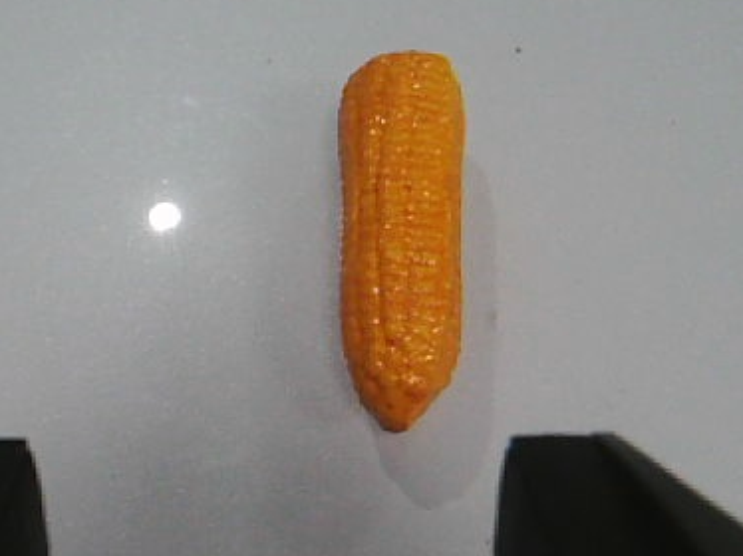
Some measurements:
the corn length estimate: 0.130 metres
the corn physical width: 0.037 metres
